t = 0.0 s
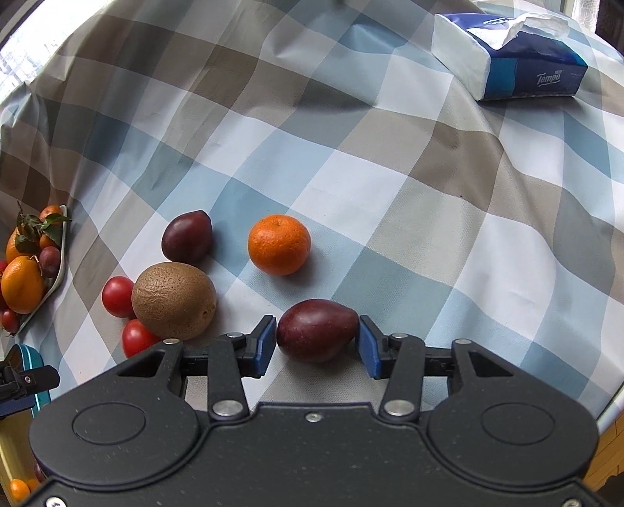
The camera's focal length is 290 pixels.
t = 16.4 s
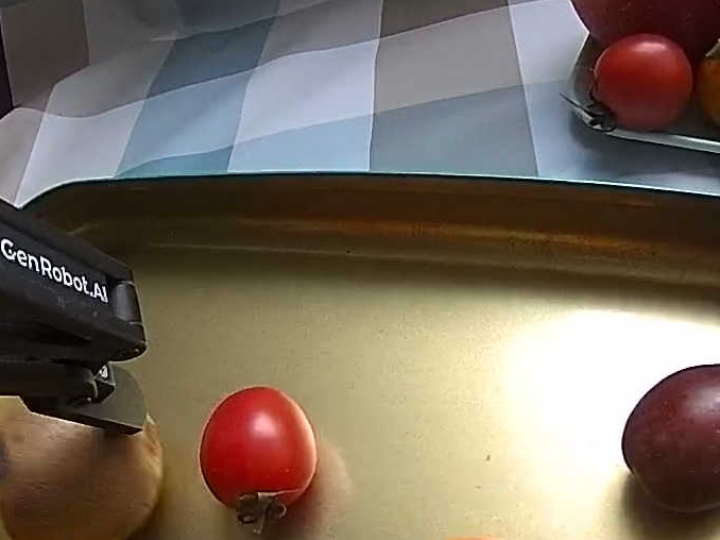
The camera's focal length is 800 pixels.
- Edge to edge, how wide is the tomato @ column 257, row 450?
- 1.3 inches
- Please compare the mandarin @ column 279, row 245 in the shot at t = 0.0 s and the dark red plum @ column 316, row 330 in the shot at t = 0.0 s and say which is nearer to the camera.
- the dark red plum
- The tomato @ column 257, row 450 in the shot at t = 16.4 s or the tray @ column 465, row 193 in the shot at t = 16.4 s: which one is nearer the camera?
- the tomato
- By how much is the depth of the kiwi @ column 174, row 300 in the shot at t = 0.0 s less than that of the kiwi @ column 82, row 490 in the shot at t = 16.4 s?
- 1.8 inches
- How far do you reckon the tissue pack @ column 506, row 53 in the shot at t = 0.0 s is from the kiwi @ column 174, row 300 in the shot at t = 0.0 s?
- 11.7 inches
